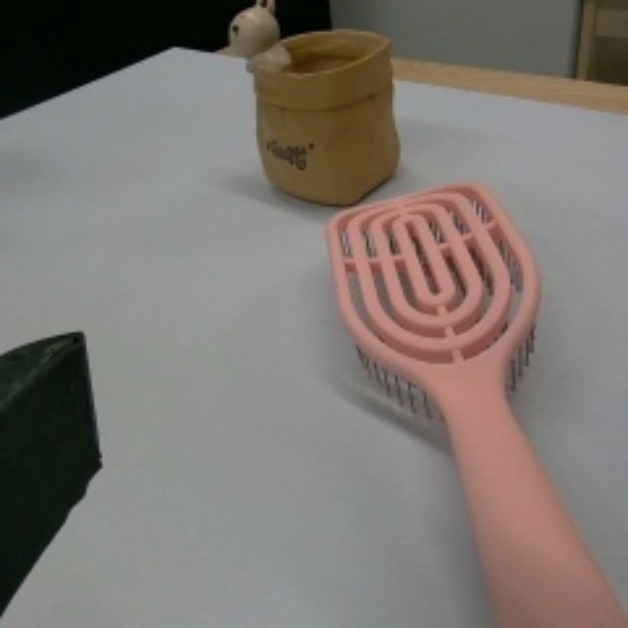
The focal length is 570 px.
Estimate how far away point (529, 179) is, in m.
0.316
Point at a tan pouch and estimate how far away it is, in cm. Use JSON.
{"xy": [328, 142], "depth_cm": 29.7}
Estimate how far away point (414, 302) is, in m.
0.210
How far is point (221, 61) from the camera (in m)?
0.603
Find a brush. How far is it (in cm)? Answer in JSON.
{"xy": [433, 260], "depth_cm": 21.5}
